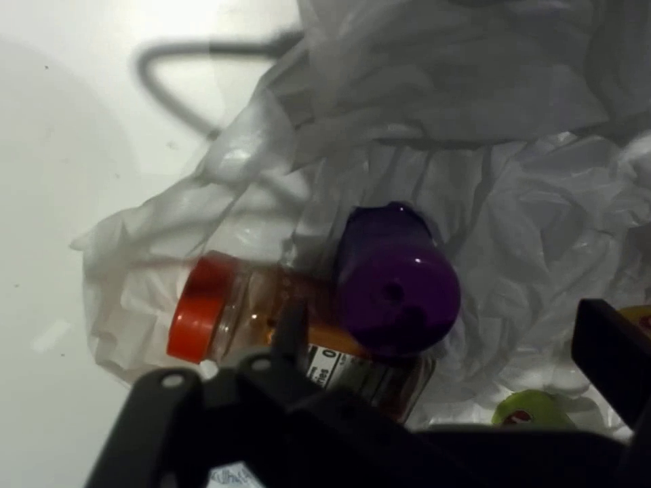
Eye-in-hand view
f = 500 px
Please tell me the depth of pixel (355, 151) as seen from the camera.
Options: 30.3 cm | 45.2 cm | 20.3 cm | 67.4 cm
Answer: 20.3 cm
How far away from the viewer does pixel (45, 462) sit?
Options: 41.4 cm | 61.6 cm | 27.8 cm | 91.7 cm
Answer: 27.8 cm
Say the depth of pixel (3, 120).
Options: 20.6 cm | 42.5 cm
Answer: 20.6 cm
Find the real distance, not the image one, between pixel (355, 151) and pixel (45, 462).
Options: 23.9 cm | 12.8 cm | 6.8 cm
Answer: 23.9 cm
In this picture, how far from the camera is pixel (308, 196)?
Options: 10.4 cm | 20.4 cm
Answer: 20.4 cm
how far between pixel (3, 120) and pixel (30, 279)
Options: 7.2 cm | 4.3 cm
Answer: 7.2 cm
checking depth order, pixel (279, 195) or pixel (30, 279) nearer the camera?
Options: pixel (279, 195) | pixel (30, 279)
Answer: pixel (279, 195)
